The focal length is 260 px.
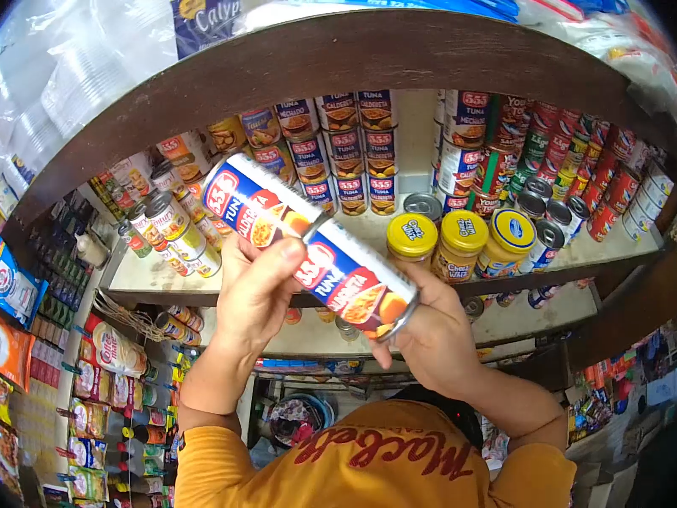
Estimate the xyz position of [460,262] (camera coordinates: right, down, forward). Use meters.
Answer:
(0.152, 0.010, 0.298)

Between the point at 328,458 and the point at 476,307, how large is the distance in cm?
41.5

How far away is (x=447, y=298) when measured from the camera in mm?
187

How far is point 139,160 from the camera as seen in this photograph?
292mm

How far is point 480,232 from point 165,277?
55.3 centimetres

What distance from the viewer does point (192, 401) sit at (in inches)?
9.90

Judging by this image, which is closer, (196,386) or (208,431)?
(208,431)

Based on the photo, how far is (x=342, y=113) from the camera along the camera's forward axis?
0.294 m

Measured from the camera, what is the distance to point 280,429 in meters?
1.090

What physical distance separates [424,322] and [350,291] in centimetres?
6.2

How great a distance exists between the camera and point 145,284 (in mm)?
440

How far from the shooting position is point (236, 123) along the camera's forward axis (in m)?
0.307

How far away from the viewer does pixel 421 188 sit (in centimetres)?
44.4

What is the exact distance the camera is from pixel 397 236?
290mm

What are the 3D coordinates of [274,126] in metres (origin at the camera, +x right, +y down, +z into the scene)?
(-0.088, -0.175, 0.319)

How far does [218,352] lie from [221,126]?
0.953 ft

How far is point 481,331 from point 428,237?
50.8 centimetres

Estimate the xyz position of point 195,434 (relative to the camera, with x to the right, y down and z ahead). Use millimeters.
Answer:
(-160, 206, 207)

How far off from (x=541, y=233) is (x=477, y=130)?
0.563 feet
